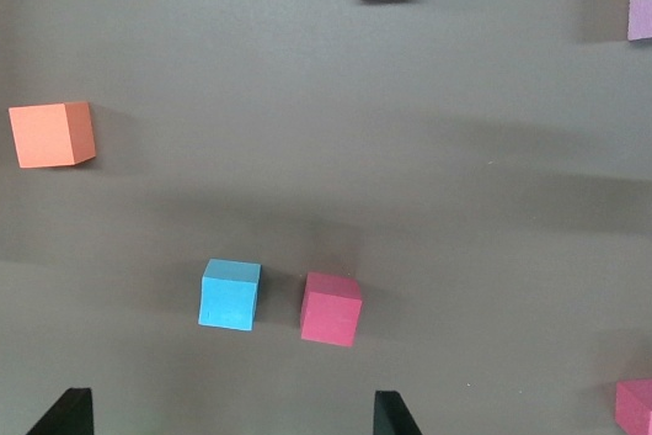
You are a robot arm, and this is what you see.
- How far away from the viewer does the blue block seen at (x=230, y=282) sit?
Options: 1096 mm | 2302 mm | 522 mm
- 522 mm
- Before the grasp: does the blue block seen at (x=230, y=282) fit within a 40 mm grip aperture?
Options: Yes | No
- No
